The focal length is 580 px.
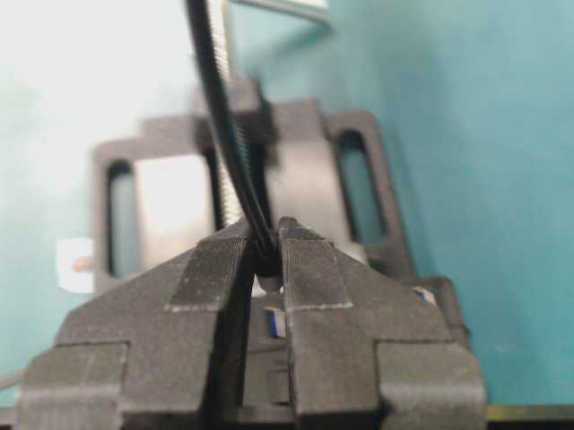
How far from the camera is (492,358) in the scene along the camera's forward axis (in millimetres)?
285

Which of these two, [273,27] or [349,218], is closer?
[349,218]

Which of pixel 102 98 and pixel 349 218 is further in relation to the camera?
pixel 102 98

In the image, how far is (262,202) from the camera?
0.303 metres

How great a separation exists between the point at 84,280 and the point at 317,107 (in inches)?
6.04

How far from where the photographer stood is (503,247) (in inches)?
12.14

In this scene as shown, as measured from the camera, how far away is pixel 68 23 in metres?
0.372

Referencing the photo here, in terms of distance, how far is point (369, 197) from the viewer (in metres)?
0.322

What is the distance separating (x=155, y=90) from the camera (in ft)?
1.154

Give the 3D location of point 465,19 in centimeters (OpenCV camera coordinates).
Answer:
(11.6, -13.0, 37.1)

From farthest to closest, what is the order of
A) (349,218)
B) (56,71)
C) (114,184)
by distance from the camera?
1. (56,71)
2. (114,184)
3. (349,218)

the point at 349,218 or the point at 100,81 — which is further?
the point at 100,81

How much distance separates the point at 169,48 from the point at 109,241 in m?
0.133

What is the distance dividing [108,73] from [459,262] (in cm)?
23.5

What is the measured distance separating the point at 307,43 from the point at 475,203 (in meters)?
0.145

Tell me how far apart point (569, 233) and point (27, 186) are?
0.298 metres

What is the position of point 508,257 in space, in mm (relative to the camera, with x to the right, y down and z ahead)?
(118, 18, 306)

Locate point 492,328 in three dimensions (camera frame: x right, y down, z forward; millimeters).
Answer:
(105, 53, 291)

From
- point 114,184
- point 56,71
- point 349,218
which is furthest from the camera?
point 56,71

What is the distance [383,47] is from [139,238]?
0.623ft

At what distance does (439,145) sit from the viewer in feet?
1.096

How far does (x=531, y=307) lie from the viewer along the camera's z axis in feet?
0.968

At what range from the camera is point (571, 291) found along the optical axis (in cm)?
29.8
